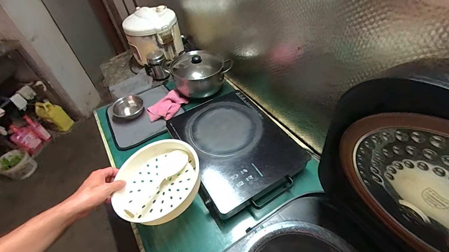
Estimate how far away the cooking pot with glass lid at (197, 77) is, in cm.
95.8
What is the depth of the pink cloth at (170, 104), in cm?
90.2
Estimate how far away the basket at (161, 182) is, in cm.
54.2
